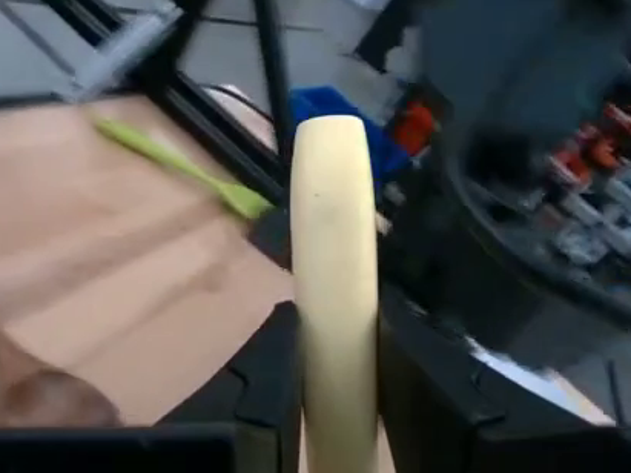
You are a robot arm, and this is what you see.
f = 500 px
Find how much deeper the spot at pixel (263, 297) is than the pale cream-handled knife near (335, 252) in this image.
approx. 350 mm

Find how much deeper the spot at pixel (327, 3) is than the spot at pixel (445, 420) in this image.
approx. 4947 mm

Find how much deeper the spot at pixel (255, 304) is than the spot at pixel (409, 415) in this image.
approx. 349 mm

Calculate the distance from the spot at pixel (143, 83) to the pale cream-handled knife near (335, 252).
approx. 540 mm

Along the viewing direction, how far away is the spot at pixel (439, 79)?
approx. 178 mm

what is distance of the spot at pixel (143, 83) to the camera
approx. 560 mm

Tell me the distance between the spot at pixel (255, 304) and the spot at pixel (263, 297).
approx. 15 mm

